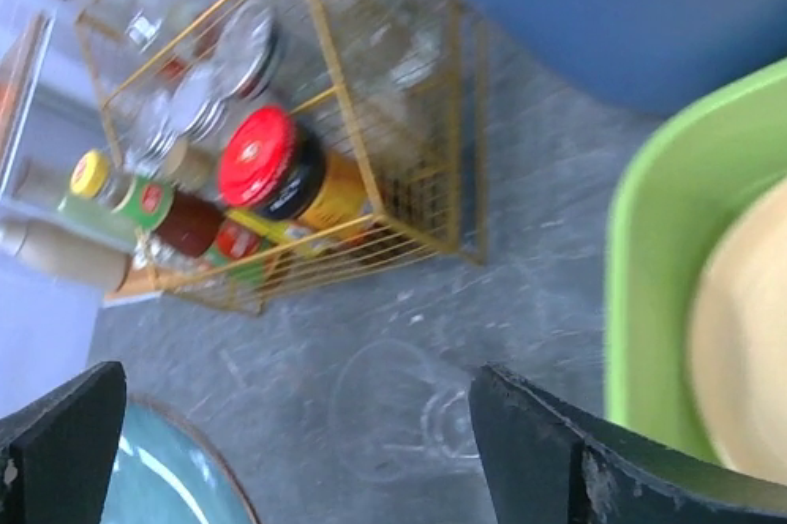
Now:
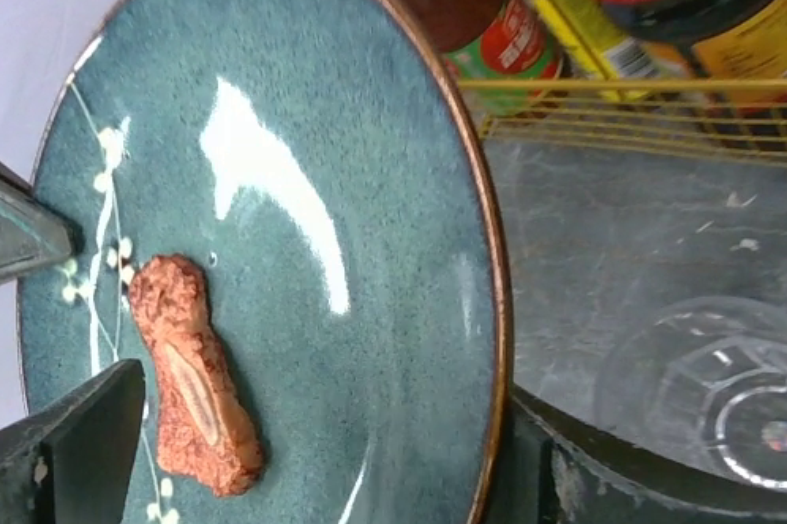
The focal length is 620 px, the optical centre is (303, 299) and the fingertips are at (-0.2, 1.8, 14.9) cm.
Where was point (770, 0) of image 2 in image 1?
[319, 187]
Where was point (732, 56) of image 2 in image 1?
[323, 217]
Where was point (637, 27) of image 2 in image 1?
[272, 214]
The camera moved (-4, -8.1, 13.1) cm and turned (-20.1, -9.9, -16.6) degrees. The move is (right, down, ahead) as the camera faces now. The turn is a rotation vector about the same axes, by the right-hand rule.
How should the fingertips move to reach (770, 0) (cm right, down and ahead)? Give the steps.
In image 1: (319, 187)
Lens distortion: small
With the camera's turn undone = (319, 187) rotated by (20.1, 9.9, 16.6) degrees = (509, -39)
Disparity in x = 509 - 770 = -261 px
Pixels from centre = 509 - 303 = 206 px
Depth = (focal length * move right - pixels from centre * move ahead) / disparity = (620 * (-4) - 206 * 13.1) / (-261) = (-2480 - 2698.6) / (-261) = -5178.6 / (-261) = 19.8 cm
Right of the camera: about 15.1 cm
Down from the camera: about -9.7 cm
From the fingertips = (right, down, depth) - fingertips = (15.1, -9.7, 19.8) - (-0.2, 1.8, 14.9) = (15.3, -11.5, 4.9) cm
Would the fingertips close on that exact spot? no
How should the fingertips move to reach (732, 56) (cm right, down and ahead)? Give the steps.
In image 1: (323, 217)
Lens distortion: small
With the camera's turn undone = (323, 217) rotated by (20.1, 9.9, 16.6) degrees = (501, 0)
Disparity in x = 501 - 732 = -231 px
Pixels from centre = 501 - 303 = 198 px
Depth = (focal length * move right - pixels from centre * move ahead) / disparity = (620 * (-4) - 198 * 13.1) / (-231) = (-2480 - 2593.8) / (-231) = -5073.8 / (-231) = 22.0 cm
Right of the camera: about 15.5 cm
Down from the camera: about -8.7 cm
From the fingertips = (right, down, depth) - fingertips = (15.5, -8.7, 22.0) - (-0.2, 1.8, 14.9) = (15.7, -10.5, 7.1) cm
Would the fingertips close on that exact spot? no
